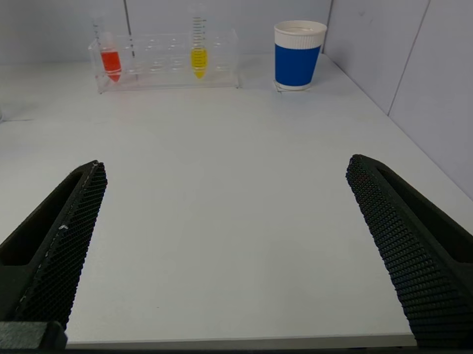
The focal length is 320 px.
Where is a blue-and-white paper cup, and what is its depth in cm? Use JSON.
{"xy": [299, 35], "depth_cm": 45.4}
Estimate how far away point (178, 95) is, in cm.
51.8
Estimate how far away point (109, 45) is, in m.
0.520
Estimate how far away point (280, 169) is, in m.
0.355
